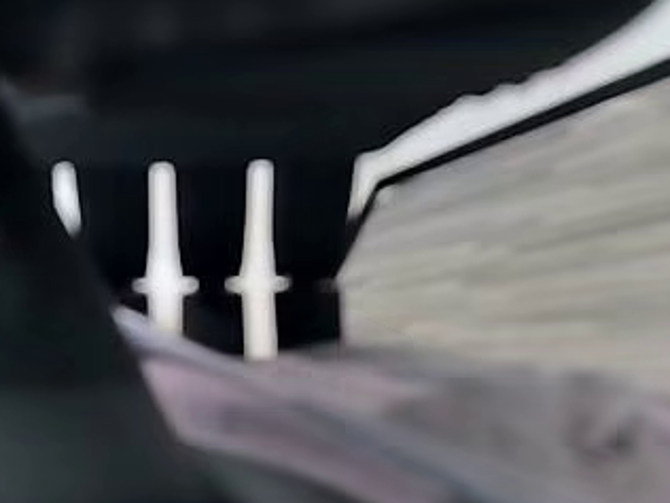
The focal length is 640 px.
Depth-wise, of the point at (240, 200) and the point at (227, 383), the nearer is the point at (227, 383).
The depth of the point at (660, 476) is 3.3 in.
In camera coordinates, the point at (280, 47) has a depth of 2.9 in.
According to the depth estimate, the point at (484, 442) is 3.4 in from the camera.
